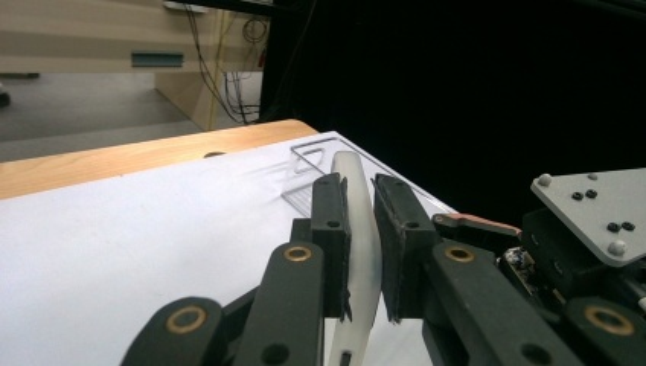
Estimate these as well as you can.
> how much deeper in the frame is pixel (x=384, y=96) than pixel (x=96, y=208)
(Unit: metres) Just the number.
0.90
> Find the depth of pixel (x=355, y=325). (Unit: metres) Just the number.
0.08
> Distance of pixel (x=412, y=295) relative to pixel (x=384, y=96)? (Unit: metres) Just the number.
1.23
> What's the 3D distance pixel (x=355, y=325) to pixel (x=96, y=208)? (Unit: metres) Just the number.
0.35
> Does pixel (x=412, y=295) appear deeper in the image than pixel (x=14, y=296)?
No.
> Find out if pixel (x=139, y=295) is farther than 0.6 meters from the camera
No.
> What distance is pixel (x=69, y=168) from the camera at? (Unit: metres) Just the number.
0.40
